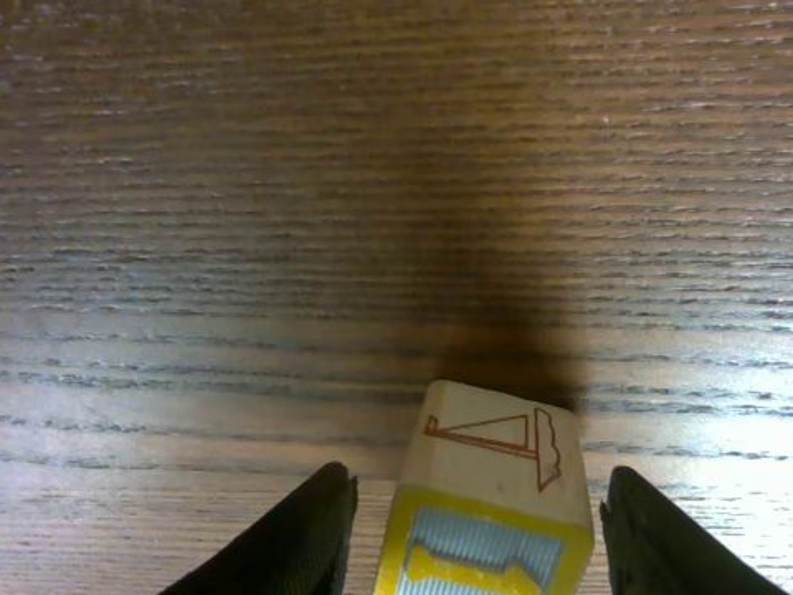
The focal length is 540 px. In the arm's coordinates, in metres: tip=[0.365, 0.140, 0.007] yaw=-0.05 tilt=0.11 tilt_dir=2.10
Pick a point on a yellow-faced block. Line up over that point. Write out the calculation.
Yellow-faced block: at (489, 531)
Going straight down, the gripper lands at: (474, 492)
Offset right in the image: about 0.003 m
Offset up in the image: about 0.005 m (as if seen from straight overhead; perspective puts the point's pixel below the landing spot)
Image right, in the arm's axes = (cos(yaw), sin(yaw)) = (cos(-0.05), sin(-0.05)) = (0.999, -0.050)
Image up, in the arm's axes = (-sin(yaw), cos(yaw)) = (0.050, 0.999)
Move = offset right * image right + offset up * image up = 0.003 * (0.999, -0.050) + 0.005 * (0.050, 0.999) = (0.003, 0.005) m
Target = tip + move = (0.365, 0.140) + (0.003, 0.005) = (0.368, 0.145) m
Length of the move = sqrt(0.003^2 + 0.005^2) = 0.006 m
Lined up before moving (within 0.02 m)? 0.006 < 0.02, so yes
